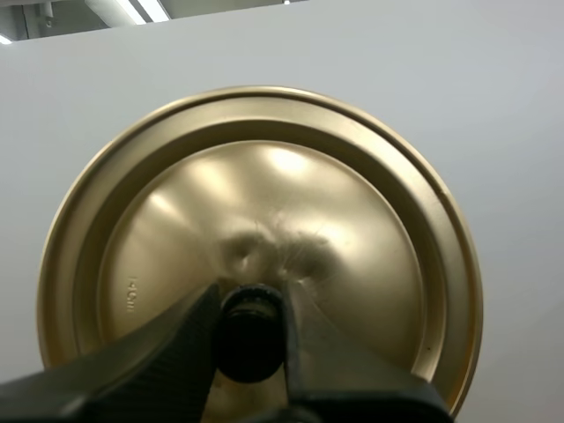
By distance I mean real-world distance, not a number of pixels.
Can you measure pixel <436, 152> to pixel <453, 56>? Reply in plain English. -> Measured in 3D, the distance from pixel <436, 152> to pixel <453, 56> is 149 mm.
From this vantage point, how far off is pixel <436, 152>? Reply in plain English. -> The depth of pixel <436, 152> is 470 mm.
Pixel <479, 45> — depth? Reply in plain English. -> In this image, the depth of pixel <479, 45> is roughly 493 mm.
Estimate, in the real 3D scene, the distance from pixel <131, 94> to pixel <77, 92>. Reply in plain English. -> From pixel <131, 94> to pixel <77, 92> it is 92 mm.
